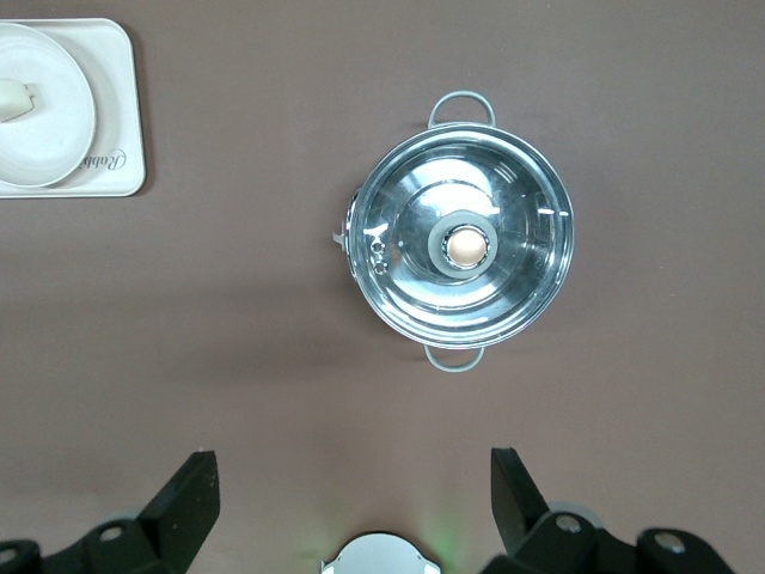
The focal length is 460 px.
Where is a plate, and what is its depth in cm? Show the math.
Location: (46, 142)
Edge pixels: (47, 37), (47, 184)
Size in pixels = 184 − 37 = 147 px
Actual size ≈ 18.6 cm
Distance from the camera = focal length × actual size / size in pixels = 460 × 18.6 / 147 = 58.2 cm
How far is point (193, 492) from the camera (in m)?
0.129
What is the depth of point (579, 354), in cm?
65.0
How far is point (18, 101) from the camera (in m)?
0.589
